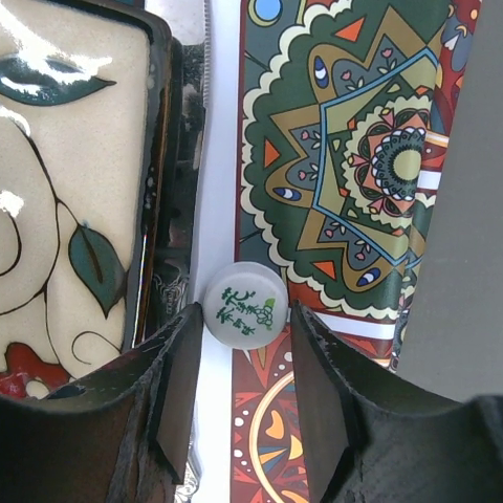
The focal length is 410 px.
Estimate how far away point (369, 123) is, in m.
0.13
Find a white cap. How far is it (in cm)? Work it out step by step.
Position in the image: (246, 304)
Edge pixels: (245, 262), (245, 349)
Apparent size = 349 − 262 = 87 px
True size ≈ 3.1 cm
Distance = focal length × true size ÷ apparent size = 410 × 3.1 ÷ 87 = 14.6 cm
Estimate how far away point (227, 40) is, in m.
0.12
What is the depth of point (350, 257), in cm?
14.0
